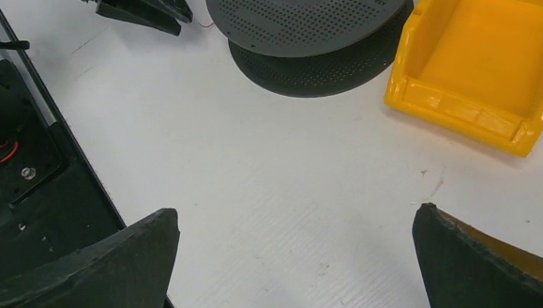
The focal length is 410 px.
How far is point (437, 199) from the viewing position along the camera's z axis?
322mm

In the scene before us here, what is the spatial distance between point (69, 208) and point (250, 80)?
22.0 centimetres

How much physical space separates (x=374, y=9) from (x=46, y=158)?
1.181 feet

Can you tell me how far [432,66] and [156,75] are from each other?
0.955 ft

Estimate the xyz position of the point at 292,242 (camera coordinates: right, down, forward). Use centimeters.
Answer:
(1.8, 7.5, 33.9)

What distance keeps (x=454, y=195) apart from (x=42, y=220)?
1.270 feet

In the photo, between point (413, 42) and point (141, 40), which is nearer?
point (413, 42)

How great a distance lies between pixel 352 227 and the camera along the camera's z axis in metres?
0.331

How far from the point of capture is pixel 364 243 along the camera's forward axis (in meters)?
0.323

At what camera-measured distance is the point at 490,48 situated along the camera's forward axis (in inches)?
14.38

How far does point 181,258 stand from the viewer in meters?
0.358

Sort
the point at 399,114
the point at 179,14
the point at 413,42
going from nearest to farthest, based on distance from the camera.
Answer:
the point at 413,42 < the point at 399,114 < the point at 179,14

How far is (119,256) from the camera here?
102mm

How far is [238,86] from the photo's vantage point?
0.422 meters

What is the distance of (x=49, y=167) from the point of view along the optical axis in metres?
0.432

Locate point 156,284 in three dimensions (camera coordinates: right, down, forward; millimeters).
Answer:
(-35, 40, 125)

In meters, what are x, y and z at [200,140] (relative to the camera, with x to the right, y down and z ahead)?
(-0.070, -0.013, 0.407)

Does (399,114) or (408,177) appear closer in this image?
(408,177)

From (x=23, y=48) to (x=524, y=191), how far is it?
1.858 feet

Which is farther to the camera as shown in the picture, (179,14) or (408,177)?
(179,14)

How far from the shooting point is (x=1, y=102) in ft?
1.434

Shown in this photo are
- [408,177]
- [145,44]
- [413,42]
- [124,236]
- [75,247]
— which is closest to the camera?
[124,236]

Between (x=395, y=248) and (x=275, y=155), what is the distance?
135 mm
